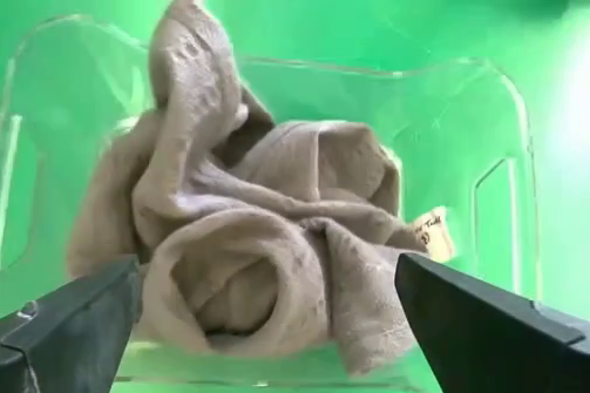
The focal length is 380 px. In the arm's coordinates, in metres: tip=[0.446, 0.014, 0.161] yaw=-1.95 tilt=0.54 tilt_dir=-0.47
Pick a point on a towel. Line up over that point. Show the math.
Towel: at (249, 203)
Spot straight below the gripper: (257, 278)
Offset right in the image ≈ -0.005 m
Offset up in the image ≈ 0.036 m
Image right, in the arm's axes = (cos(yaw), sin(yaw)) = (cos(-1.95), sin(-1.95)) = (-0.370, -0.929)
Image up, in the arm's axes = (-sin(yaw), cos(yaw)) = (0.929, -0.370)
Move = offset right × image right + offset up × image up = -0.005 × (-0.370, -0.929) + 0.036 × (0.929, -0.370) = (0.035, -0.009) m
Goal = tip + move = (0.446, 0.014) + (0.035, -0.009) = (0.481, 0.005) m
Distance to move = √(0.035² + (-0.009)²) = 0.036 m
Lined up before moving (within 0.02 m)? 0.036 ≥ 0.02, so no
